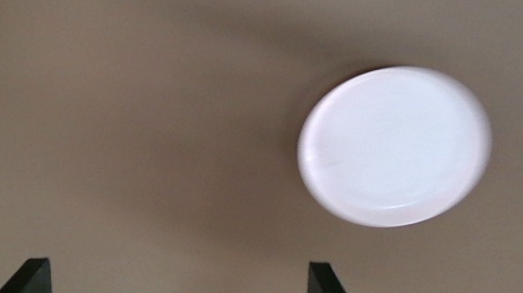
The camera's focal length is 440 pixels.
| the white plate at pixel (394, 147) est. width | 0.201 meters. |
